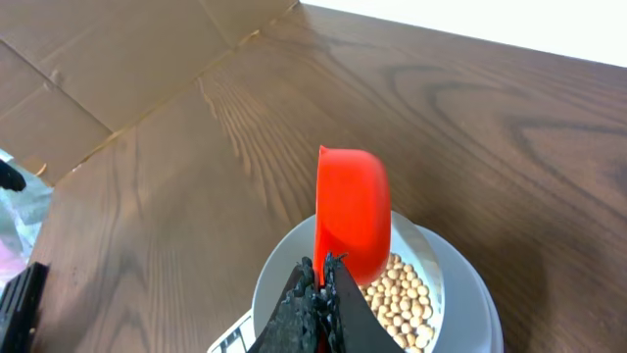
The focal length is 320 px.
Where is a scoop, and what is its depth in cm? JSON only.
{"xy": [354, 187], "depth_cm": 11.5}
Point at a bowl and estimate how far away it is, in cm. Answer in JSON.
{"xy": [409, 245], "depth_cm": 20.2}
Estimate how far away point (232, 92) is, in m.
0.665
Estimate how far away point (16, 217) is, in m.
0.826
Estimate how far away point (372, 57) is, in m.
0.504
